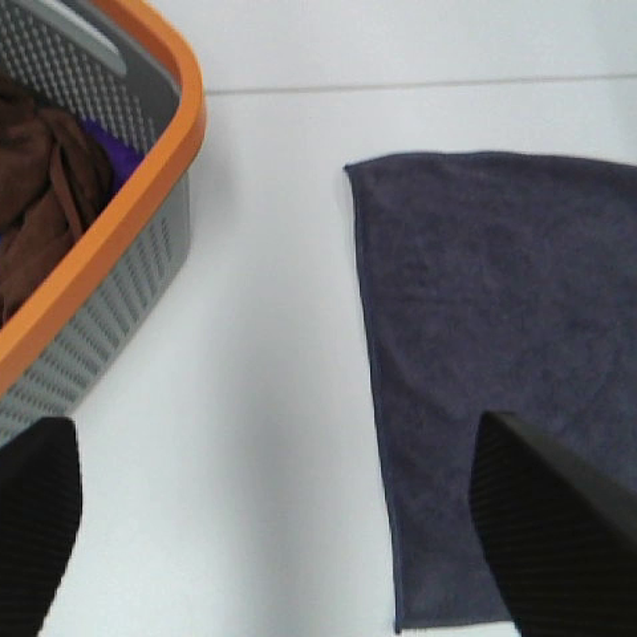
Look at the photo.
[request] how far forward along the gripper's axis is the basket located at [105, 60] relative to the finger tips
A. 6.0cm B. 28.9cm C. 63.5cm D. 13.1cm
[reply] B
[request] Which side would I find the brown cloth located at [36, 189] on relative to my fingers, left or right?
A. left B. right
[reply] A
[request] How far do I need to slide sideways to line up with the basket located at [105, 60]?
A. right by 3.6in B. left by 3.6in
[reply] B
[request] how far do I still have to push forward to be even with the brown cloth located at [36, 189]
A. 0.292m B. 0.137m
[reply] A
